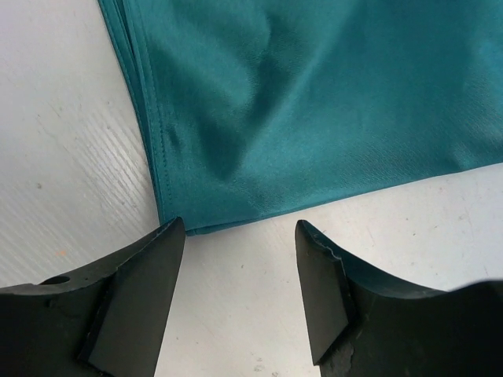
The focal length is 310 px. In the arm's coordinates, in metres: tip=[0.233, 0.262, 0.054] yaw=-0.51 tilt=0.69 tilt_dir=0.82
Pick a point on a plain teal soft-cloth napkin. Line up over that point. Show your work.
Plain teal soft-cloth napkin: at (278, 106)
Where the gripper would land: (229, 206)
Gap right in the picture ≈ 0.029 m
Gap up in the picture ≈ 0.060 m
Picture right, in the arm's axes = (cos(yaw), sin(yaw)) = (cos(-0.51), sin(-0.51)) = (0.873, -0.488)
Picture up, in the arm's axes = (-sin(yaw), cos(yaw)) = (0.488, 0.873)
Move = gap right × picture right + gap up × picture up = 0.029 × (0.873, -0.488) + 0.060 × (0.488, 0.873) = (0.055, 0.038) m
Goal = tip + move = (0.233, 0.262) + (0.055, 0.038) = (0.288, 0.300) m
Distance to move = √(0.055² + 0.038²) = 0.067 m
Lined up already (within 0.02 m)? 0.067 ≥ 0.02, so no
